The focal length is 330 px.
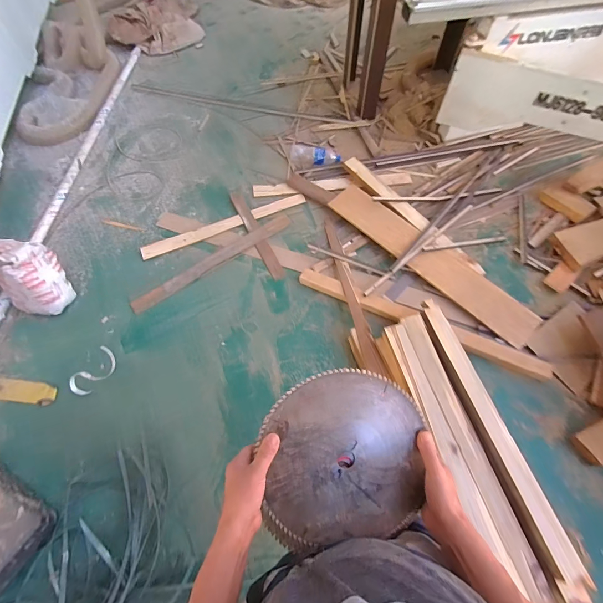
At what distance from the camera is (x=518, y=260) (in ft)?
5.62

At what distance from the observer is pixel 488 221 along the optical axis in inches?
71.67

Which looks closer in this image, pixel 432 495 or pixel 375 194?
pixel 432 495

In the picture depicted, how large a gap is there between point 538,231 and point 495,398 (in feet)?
3.21

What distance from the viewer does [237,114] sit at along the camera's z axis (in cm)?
226.2

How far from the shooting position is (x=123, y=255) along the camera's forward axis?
1.72 meters

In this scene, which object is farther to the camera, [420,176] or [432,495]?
[420,176]

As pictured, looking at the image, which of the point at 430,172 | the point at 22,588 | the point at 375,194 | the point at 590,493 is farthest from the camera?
the point at 430,172

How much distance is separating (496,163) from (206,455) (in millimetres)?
2291

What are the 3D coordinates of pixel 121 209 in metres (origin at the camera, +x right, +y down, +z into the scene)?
(-1.040, -0.529, 1.879)

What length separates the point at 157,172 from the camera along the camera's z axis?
79.31 inches

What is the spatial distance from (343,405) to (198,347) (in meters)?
1.14

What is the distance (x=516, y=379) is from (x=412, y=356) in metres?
0.54

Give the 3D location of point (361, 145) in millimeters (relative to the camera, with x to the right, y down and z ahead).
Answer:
(383, -1002, 2095)

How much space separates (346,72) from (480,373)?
7.303ft

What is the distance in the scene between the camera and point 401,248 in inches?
65.26

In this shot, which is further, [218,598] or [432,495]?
[432,495]

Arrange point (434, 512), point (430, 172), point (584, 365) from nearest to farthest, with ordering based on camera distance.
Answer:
point (434, 512)
point (584, 365)
point (430, 172)

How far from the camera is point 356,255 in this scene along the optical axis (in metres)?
1.72

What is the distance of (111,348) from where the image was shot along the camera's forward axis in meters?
1.48

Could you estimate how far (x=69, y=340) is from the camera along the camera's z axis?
147.3 cm

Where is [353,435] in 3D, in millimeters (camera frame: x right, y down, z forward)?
(86, 221, 536)

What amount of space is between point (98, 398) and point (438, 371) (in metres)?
1.41
